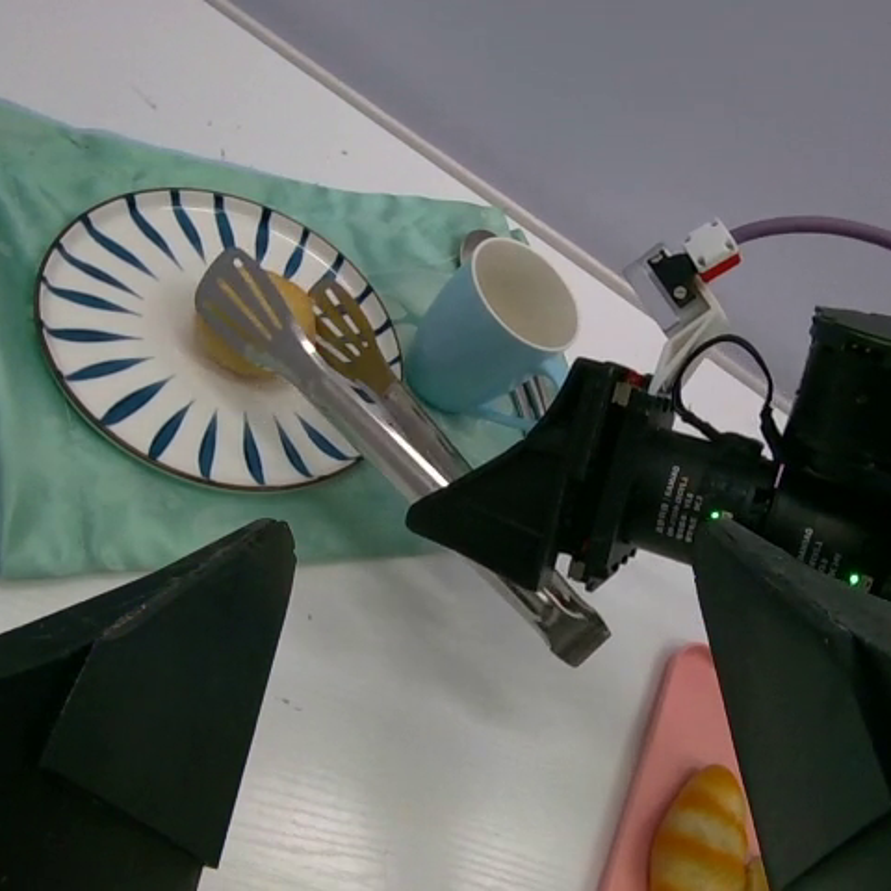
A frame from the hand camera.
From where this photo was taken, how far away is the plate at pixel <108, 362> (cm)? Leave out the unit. 36.6
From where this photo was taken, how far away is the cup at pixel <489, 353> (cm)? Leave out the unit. 43.1
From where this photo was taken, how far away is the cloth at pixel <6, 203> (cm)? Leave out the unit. 37.4
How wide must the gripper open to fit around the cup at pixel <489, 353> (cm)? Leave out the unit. 7.9
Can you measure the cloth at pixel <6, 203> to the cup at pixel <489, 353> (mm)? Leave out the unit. 265
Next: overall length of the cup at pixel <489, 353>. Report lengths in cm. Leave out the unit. 11.9
